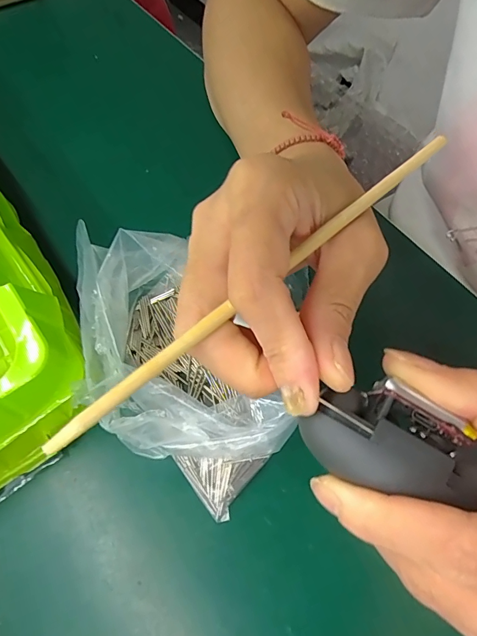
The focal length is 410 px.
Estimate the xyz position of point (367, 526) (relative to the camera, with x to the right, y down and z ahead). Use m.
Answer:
(0.038, 0.062, 0.122)

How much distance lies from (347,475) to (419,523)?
0.082 ft

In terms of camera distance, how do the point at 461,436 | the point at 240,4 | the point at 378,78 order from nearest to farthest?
1. the point at 461,436
2. the point at 240,4
3. the point at 378,78

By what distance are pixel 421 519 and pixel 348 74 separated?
115.8 cm

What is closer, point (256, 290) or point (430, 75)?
point (256, 290)

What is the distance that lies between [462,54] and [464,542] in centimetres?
23.3

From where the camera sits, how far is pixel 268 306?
0.122 metres

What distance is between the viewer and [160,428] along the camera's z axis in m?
0.178

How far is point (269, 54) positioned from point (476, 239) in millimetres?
180

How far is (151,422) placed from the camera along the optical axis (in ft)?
0.582

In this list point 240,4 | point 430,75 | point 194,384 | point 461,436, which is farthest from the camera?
point 430,75

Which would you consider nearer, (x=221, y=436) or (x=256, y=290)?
(x=256, y=290)

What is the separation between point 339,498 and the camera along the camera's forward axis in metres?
0.130

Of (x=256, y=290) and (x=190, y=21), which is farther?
(x=190, y=21)

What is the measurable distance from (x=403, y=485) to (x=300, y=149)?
0.527 ft

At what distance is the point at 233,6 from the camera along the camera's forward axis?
0.284 meters

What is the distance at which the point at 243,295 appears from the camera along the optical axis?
122 mm

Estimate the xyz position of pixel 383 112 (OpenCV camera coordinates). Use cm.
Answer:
(30.4, -43.1, 85.9)

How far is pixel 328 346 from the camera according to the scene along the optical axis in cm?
13.0

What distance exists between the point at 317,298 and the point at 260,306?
2.9 centimetres

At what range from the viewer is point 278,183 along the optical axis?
0.135m

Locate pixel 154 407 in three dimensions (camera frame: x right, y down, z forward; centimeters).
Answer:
(-3.6, 3.9, 17.8)

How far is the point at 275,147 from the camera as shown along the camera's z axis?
8.39 inches
